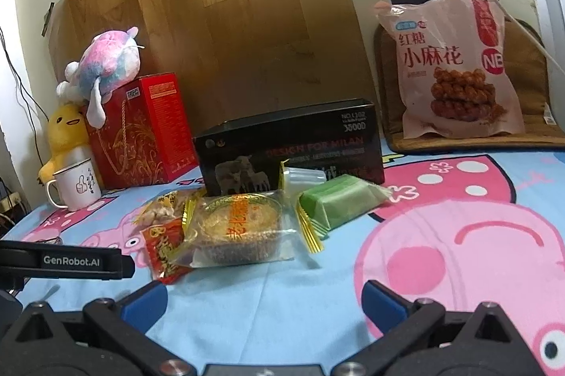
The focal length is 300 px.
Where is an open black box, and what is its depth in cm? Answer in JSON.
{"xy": [290, 148], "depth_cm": 30.1}
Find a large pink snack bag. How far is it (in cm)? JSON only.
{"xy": [454, 68], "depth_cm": 33.1}
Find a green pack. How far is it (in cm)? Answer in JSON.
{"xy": [338, 200], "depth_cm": 24.3}
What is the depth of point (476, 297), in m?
0.14
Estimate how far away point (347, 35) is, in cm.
42.6
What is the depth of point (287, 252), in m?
0.22
